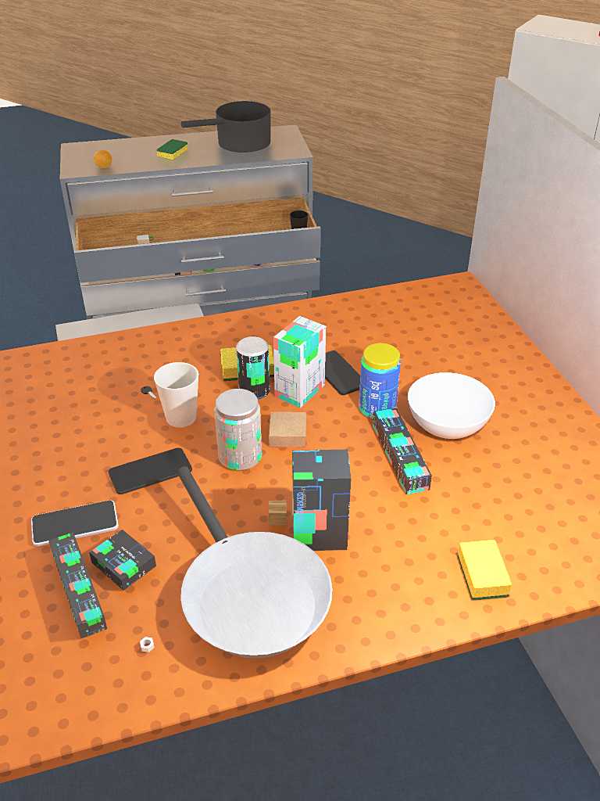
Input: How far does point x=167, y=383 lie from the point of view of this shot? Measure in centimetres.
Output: 170
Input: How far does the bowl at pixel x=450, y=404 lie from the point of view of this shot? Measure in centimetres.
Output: 174
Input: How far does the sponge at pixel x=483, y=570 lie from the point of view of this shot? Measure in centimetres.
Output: 138
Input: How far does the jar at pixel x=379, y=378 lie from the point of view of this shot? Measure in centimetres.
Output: 165
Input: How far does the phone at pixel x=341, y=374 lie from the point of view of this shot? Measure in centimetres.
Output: 182
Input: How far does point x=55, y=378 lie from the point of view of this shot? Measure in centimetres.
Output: 183
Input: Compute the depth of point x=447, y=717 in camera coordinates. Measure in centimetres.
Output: 213
